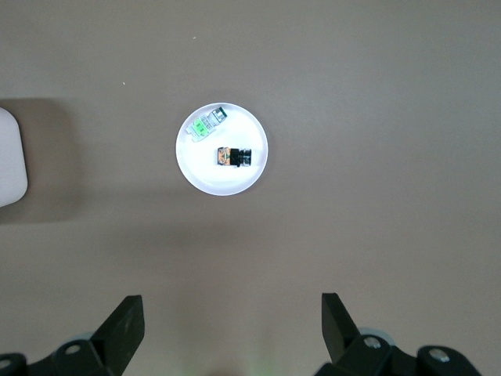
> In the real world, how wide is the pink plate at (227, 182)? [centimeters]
18.6
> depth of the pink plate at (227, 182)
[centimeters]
62.9
